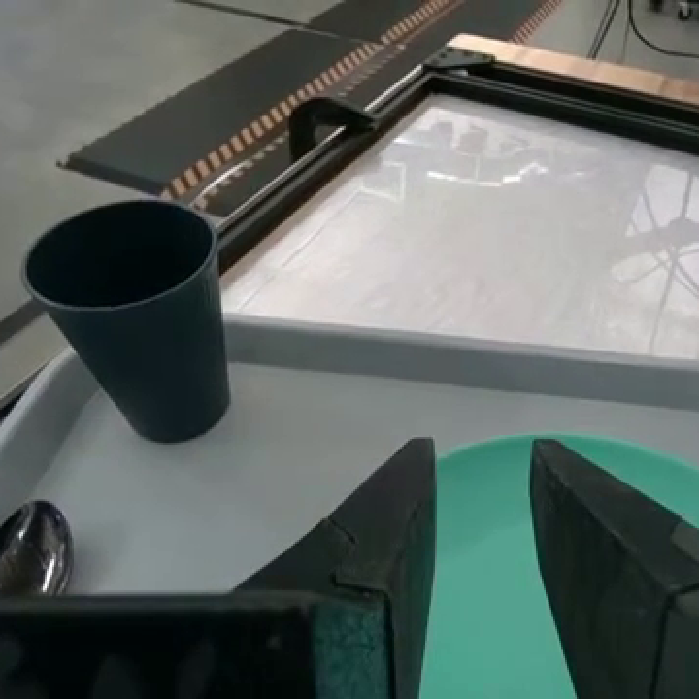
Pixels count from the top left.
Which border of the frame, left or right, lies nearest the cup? left
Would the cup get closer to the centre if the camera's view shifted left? yes
